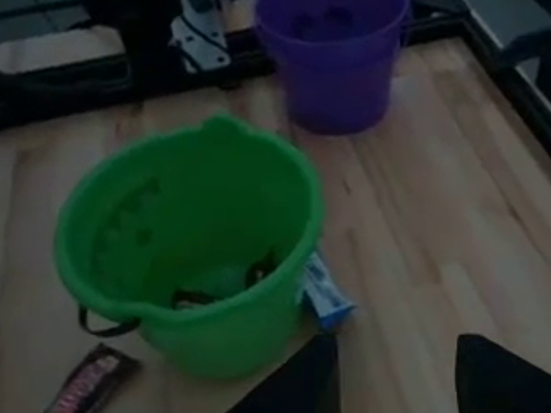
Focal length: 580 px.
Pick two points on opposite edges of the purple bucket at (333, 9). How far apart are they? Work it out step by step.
Physical size ≈ 12.9 cm
Opposite edges: (257, 32), (393, 62)
Size in pixels = √((393 − 257)² + (62 − 32)²) = 139 px
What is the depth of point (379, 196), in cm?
54.6
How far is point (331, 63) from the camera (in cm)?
51.9
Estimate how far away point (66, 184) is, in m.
0.576
